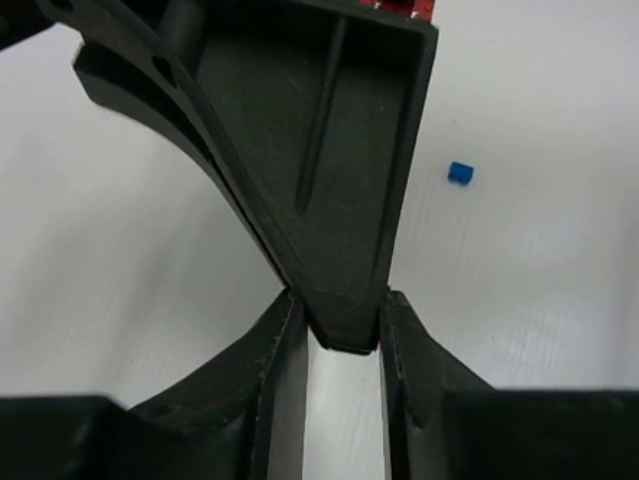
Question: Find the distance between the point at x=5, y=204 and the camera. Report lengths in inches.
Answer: Looks like 13.8 inches.

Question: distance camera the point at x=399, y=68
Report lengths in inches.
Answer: 5.6 inches, roughly.

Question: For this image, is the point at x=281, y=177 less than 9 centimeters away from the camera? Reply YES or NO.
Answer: NO

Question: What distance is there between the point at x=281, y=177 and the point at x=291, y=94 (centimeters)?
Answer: Around 2.1 centimeters, point to point.

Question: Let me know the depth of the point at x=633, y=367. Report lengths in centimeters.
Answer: The point at x=633, y=367 sits about 35.2 centimeters away.

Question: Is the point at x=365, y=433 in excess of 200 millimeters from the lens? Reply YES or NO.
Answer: YES

